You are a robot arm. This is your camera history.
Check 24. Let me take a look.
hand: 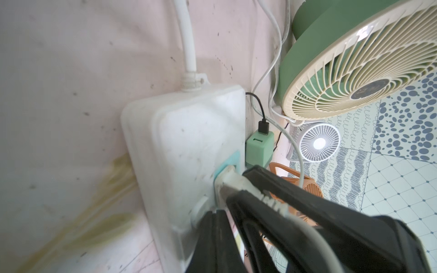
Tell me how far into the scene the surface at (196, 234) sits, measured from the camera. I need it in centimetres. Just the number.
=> 8.6
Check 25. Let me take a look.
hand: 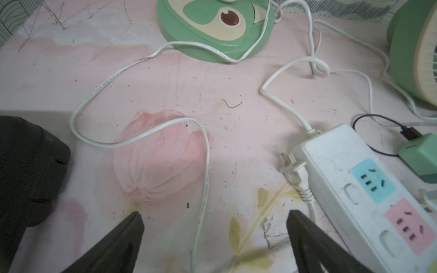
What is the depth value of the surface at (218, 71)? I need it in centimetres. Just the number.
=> 24.4
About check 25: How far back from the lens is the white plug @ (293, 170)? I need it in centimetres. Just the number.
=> 16.8
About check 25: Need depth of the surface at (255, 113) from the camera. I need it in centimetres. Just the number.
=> 21.4
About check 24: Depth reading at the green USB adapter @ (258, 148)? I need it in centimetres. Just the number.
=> 18.7
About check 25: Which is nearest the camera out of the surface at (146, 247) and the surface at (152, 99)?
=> surface at (146, 247)
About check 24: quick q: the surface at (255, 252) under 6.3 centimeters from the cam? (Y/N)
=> N
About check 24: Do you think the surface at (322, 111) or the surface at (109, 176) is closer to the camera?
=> surface at (109, 176)
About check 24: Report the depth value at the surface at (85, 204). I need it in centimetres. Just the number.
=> 6.5
